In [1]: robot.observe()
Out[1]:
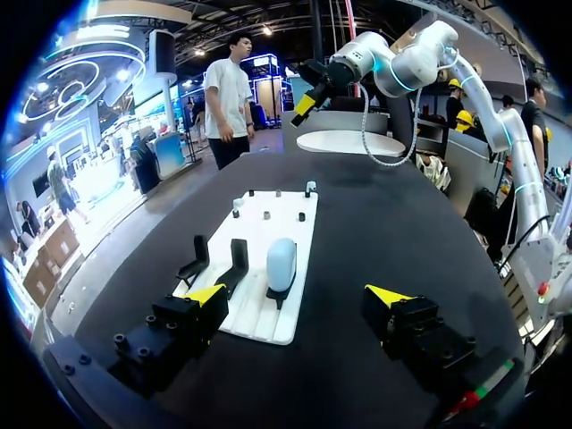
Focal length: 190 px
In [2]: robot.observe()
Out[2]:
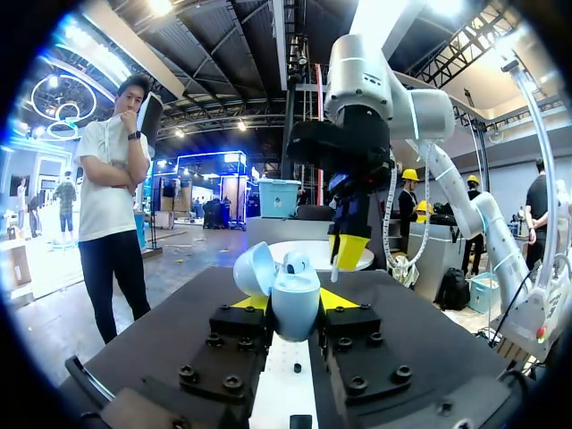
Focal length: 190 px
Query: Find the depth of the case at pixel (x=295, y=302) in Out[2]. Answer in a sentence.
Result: From the look of it, the case at pixel (x=295, y=302) in Out[2] is 8.7 cm from the camera.
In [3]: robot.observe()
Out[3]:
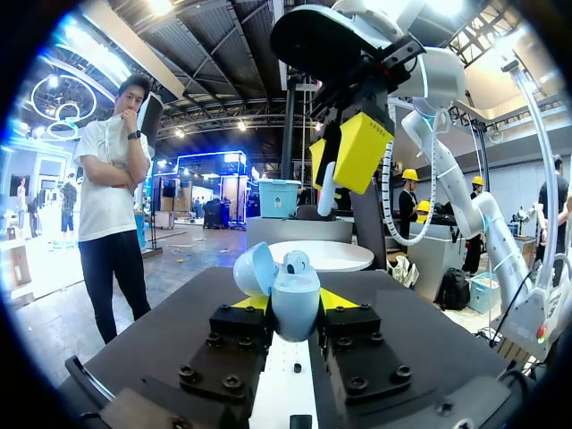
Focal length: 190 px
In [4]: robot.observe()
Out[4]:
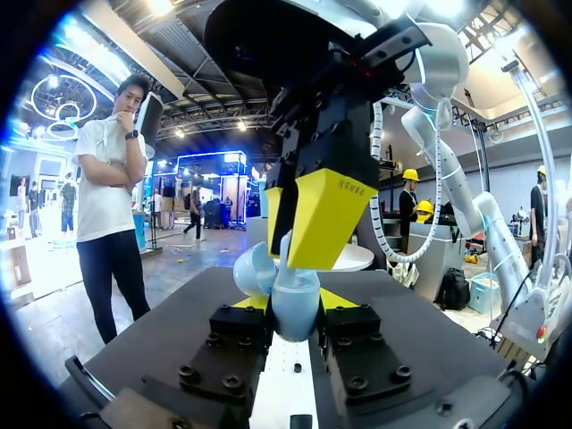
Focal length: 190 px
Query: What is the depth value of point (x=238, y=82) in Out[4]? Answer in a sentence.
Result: From the lens, point (x=238, y=82) in Out[4] is about 418.2 cm away.
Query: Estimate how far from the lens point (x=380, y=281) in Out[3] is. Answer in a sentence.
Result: The camera's distance to point (x=380, y=281) in Out[3] comes out to 56.1 cm.
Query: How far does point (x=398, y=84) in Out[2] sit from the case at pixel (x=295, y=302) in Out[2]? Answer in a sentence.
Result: The segment joining the case at pixel (x=295, y=302) in Out[2] and point (x=398, y=84) in Out[2] has a length of 33.8 cm.
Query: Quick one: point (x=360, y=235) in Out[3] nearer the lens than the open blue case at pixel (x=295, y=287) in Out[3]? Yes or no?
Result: No.
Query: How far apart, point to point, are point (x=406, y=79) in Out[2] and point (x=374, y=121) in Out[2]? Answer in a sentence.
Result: The direct distance between point (x=406, y=79) in Out[2] and point (x=374, y=121) in Out[2] works out to 328.6 cm.
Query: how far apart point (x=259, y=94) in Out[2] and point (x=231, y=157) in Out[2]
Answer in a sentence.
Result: Measured in 3D, the distance from point (x=259, y=94) in Out[2] to point (x=231, y=157) in Out[2] is 247.0 cm.
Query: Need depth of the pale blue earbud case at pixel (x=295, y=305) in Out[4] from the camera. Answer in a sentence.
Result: Measured from the camera, the pale blue earbud case at pixel (x=295, y=305) in Out[4] is 7.7 cm away.
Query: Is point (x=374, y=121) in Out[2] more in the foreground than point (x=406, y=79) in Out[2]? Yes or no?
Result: Yes.
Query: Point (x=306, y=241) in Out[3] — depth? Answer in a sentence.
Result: Point (x=306, y=241) in Out[3] lies at roughly 138.0 cm from the camera.
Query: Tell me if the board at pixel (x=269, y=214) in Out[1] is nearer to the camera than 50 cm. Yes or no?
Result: Yes.
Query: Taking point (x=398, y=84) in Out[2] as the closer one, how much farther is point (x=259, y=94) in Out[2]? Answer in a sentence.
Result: From the viewpoint, point (x=259, y=94) in Out[2] is farther than point (x=398, y=84) in Out[2] by approximately 498.8 cm.
